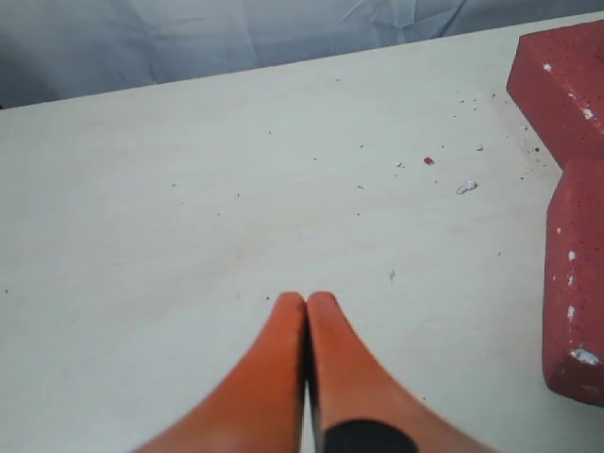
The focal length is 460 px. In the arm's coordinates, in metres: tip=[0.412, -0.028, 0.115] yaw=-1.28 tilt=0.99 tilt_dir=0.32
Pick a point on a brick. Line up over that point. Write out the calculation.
Brick: pixel (573, 294)
Going straight down, the gripper lands at: (317, 435)
Gap right in the image ≈ 0.118 m
Gap up in the image ≈ 0.048 m
Image right, in the arm's axes = (cos(yaw), sin(yaw)) = (cos(-1.28), sin(-1.28)) = (0.287, -0.958)
Image up, in the arm's axes = (-sin(yaw), cos(yaw)) = (0.958, 0.287)
Move = gap right × image right + gap up × image up = 0.118 × (0.287, -0.958) + 0.048 × (0.958, 0.287) = (0.080, -0.099) m
New position = tip + move = (0.412, -0.028) + (0.080, -0.099) = (0.492, -0.127) m
Distance to move = √(0.080² + (-0.099)²) = 0.127 m
Already lined up (within 0.02 m)? 0.127 ≥ 0.02, so no
